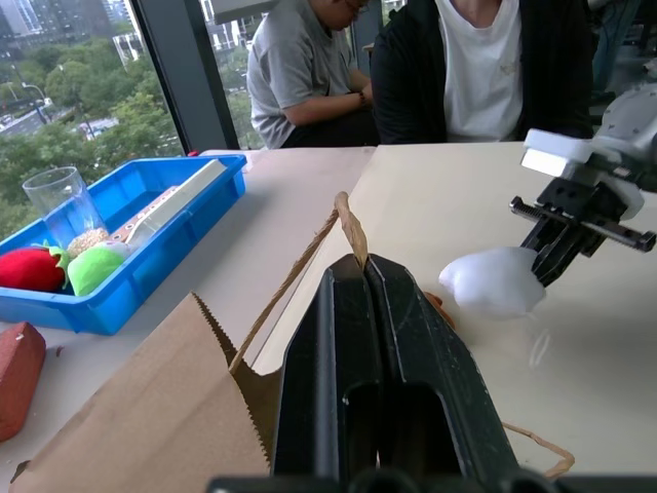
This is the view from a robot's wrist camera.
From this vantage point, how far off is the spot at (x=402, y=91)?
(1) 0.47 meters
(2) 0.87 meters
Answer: (2) 0.87 meters
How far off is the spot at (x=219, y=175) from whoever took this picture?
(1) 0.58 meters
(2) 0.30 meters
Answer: (1) 0.58 meters
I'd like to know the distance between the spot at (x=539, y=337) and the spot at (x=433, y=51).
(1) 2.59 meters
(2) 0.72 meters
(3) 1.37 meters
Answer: (2) 0.72 meters
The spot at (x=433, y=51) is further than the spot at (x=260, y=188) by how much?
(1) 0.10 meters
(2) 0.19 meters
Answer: (2) 0.19 meters
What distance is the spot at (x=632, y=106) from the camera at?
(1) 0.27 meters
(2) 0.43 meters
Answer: (1) 0.27 meters
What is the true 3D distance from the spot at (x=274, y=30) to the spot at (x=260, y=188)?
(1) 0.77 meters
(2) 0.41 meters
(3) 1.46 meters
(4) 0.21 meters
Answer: (1) 0.77 meters
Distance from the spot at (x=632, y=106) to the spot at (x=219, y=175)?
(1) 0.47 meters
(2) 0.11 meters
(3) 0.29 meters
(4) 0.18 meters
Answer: (1) 0.47 meters
